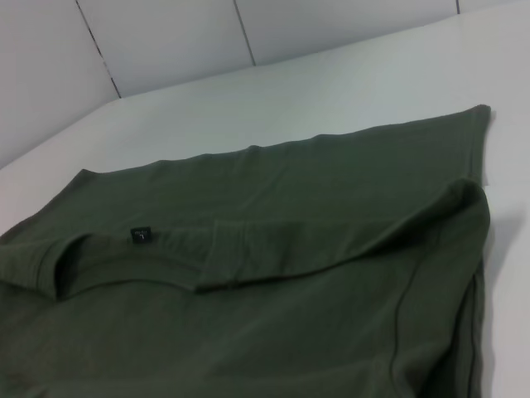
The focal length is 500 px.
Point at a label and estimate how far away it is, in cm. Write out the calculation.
Location: (142, 235)
Endpoints: (130, 236), (152, 234)
Apparent span = √((152 − 130)² + (236 − 234)²) = 22 px
Actual span ≈ 1.7 cm
Depth = focal length × actual span / apparent span = 500 × 1.7 / 22 = 38.6 cm
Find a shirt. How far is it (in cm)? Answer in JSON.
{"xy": [273, 332], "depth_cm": 29.9}
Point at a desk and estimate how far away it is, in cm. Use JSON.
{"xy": [331, 91], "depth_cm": 71.5}
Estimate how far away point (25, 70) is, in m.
1.014
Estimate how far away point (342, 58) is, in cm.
86.2
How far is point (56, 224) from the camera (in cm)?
58.5
